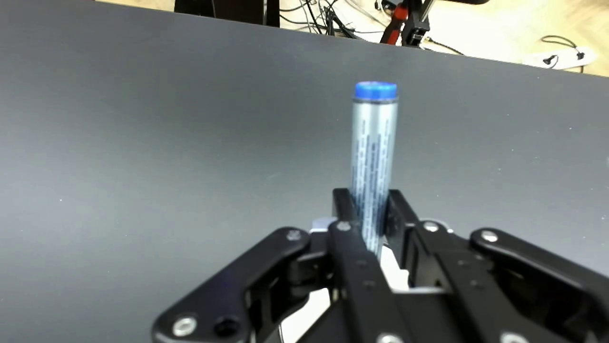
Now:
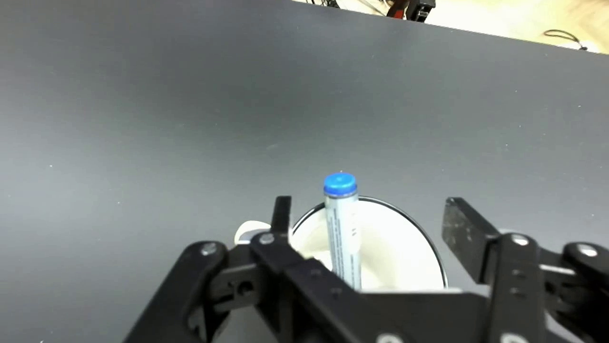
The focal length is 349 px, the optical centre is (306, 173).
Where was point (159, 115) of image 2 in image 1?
[164, 147]
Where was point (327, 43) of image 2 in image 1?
[324, 72]
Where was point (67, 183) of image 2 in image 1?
[77, 217]
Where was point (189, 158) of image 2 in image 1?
[193, 190]
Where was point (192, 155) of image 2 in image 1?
[196, 186]
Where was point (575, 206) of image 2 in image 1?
[568, 230]
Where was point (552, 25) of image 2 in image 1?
[549, 31]
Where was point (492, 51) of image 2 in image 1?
[485, 76]
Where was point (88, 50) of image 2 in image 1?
[95, 84]
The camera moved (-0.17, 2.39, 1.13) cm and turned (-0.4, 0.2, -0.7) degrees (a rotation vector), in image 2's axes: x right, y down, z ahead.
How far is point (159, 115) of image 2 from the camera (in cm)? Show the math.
Match in image 1: (164, 147)
Lens distortion: small
With the camera's turn undone = (164, 147) rotated by (0.4, -0.2, 0.7) degrees = (163, 143)
Parallax in y = 143 − 115 = 28 px
Pixels from centre = 143 − 173 = -30 px
Depth = (focal length × move down − pixels from centre × move ahead) ÷ parallax = (349 × 2.39 − (-30) × 1.13) ÷ 28 = (834.11 − (-33.9)) ÷ 28 = 868.01 ÷ 28 = 31.0 cm
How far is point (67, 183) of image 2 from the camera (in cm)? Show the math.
Match in image 1: (77, 217)
Lens distortion: small
With the camera's turn undone = (77, 217) rotated by (0.4, -0.2, 0.7) degrees = (75, 212)
Parallax in y = 212 − 183 = 29 px
Pixels from centre = 212 − 173 = 39 px
Depth = (focal length × move down − pixels from centre × move ahead) ÷ parallax = (349 × 2.39 − 39 × 1.13) ÷ 29 = (834.11 − 44.07) ÷ 29 = 790.04 ÷ 29 = 27.2 cm
